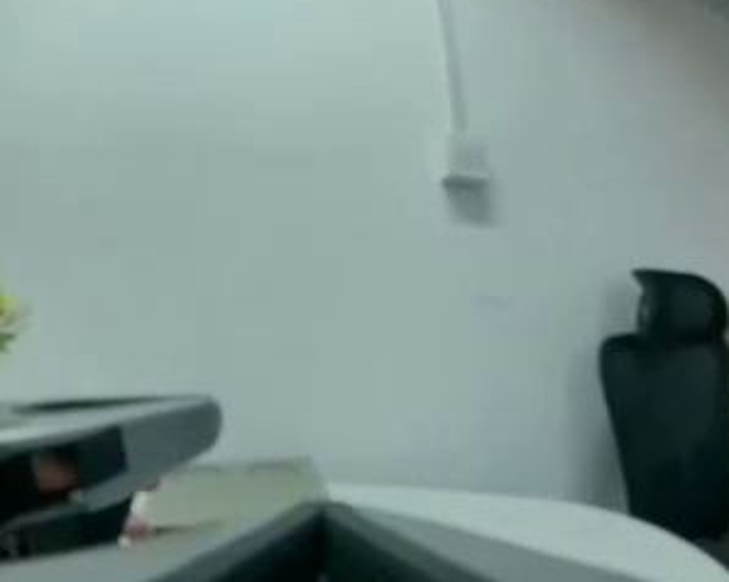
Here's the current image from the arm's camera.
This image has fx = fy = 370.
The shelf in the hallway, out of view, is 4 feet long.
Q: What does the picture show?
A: A blurry view of a room with a pale wall, a black high-backed chair on the right, a white rounded surface, and grey objects in the foreground.
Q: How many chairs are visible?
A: There is one chair visible.
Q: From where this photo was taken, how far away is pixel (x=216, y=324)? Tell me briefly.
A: 58.2 cm or so.
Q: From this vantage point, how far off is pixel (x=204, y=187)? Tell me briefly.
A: The camera is 58.9 cm from pixel (x=204, y=187).
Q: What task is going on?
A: No clear task can be made out from this view.
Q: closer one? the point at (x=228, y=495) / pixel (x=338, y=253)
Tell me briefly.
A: It looks like the point at (x=228, y=495) is nearer.
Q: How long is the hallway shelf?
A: The hallway shelf is 4 feet long.
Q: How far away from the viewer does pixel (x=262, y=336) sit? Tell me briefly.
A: 60.1 cm or so.
